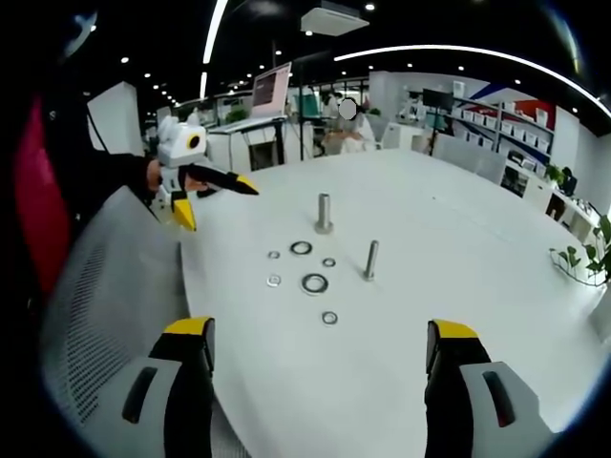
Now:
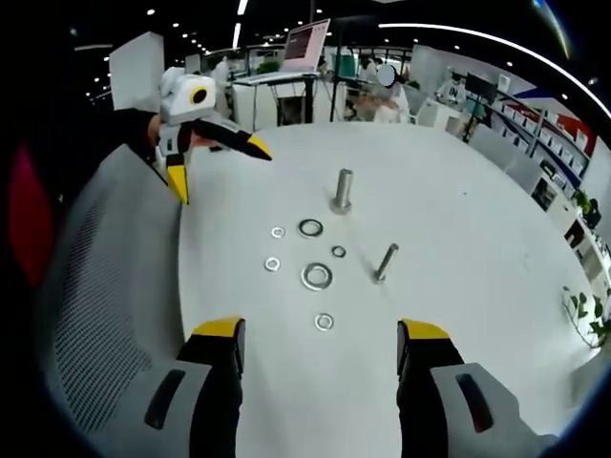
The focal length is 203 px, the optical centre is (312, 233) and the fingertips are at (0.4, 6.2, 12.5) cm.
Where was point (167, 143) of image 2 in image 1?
[170, 182]
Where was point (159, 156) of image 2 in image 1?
[164, 193]
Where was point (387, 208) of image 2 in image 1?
[364, 222]
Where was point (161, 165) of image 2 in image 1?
[166, 201]
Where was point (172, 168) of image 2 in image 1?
[178, 201]
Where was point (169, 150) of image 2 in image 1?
[173, 187]
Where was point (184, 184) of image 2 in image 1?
[191, 215]
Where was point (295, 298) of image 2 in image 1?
[299, 303]
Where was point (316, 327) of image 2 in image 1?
[323, 324]
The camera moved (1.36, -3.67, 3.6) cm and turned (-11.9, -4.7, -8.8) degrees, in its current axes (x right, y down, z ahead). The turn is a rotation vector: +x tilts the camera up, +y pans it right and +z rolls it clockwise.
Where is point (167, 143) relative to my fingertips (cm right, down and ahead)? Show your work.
Match in image 1: (170, 182)
Lens distortion: too large to triangulate
Depth ≈ 18.7 cm
Right of the camera ≈ -18.2 cm
Down from the camera ≈ -11.3 cm
Offset = (right, down, depth) - fingertips = (-18.2, -11.3, 18.7) - (0.4, 6.2, 12.5) = (-18.6, -17.5, 6.2) cm
Would closing now pinch that exact spot? no
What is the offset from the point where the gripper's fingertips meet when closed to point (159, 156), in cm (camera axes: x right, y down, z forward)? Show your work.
Match in image 1: (164, 193)
Lens distortion: too large to triangulate
Depth ≈ 17.9 cm
Right of the camera ≈ -18.4 cm
Down from the camera ≈ -9.2 cm
Offset = (right, down, depth) - fingertips = (-18.4, -9.2, 17.9) - (0.4, 6.2, 12.5) = (-18.8, -15.4, 5.4) cm
Would closing now pinch that exact spot? no
